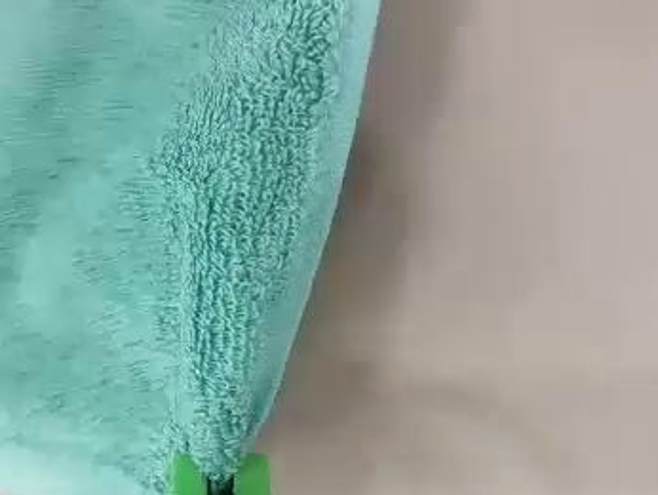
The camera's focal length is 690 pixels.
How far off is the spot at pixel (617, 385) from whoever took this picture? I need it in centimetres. 16 centimetres.
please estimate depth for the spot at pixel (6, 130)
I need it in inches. 6 inches.
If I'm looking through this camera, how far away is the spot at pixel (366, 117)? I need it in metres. 0.15 metres.
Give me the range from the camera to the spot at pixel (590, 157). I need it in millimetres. 147 millimetres.
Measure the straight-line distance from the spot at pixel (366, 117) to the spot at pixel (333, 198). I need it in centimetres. 2 centimetres.
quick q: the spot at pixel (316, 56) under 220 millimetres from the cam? Yep.
